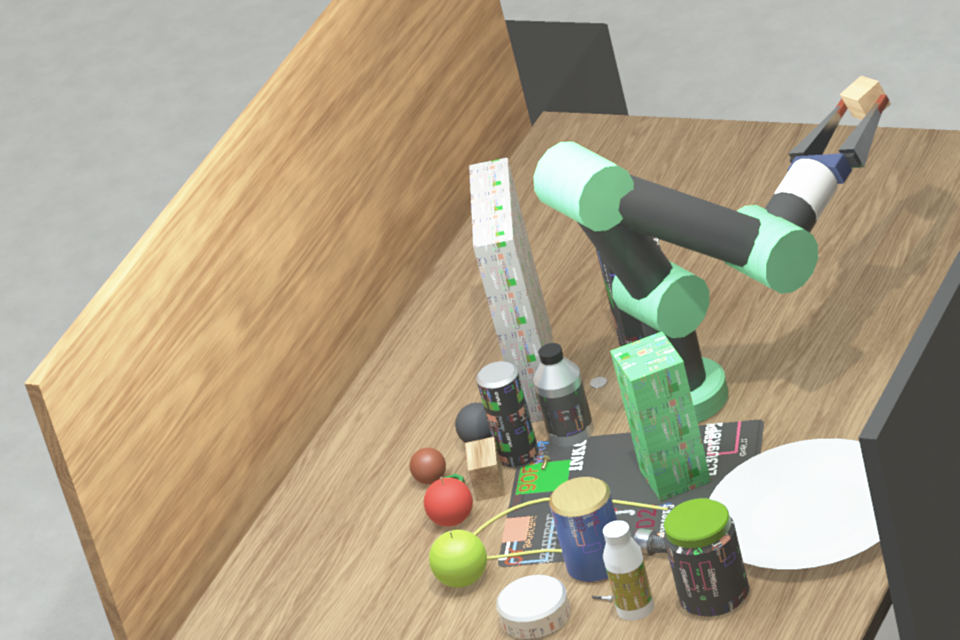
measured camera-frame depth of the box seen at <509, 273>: 16 feet.
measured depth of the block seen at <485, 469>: 16 feet.
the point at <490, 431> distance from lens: 16 feet.
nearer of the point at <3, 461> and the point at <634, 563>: The point at <634, 563>.
